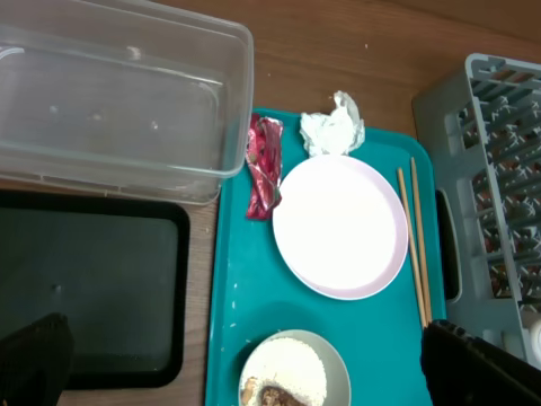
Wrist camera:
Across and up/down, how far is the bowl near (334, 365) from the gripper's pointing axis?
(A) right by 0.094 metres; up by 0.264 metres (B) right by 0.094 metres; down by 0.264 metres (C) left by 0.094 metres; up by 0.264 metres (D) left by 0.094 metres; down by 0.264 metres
B

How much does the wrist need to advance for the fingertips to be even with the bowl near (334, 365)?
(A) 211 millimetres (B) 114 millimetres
A

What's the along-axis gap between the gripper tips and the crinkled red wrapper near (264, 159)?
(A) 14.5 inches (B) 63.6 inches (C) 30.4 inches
A

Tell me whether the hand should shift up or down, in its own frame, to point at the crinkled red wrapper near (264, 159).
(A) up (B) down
B

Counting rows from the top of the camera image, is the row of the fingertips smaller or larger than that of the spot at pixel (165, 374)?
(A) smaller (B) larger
A

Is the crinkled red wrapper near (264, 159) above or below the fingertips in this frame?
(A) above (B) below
A

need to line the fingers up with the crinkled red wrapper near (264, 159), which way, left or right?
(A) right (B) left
A

